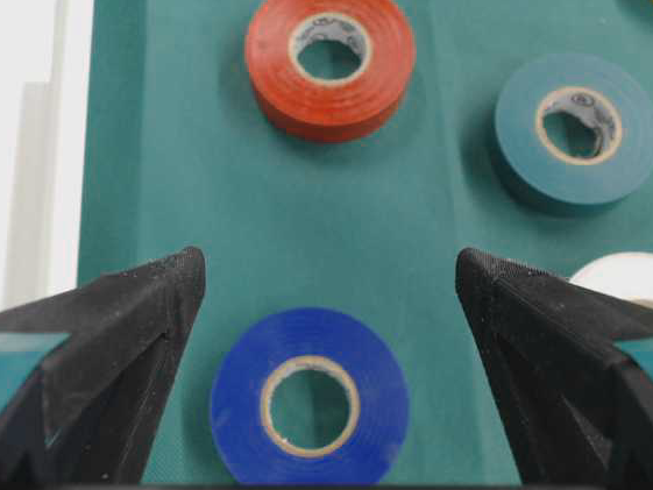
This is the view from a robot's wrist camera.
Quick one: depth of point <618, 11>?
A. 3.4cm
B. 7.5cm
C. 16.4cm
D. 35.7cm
D.
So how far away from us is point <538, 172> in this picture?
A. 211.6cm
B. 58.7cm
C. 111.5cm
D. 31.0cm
D.
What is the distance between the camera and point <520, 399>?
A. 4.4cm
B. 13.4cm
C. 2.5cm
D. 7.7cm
B.
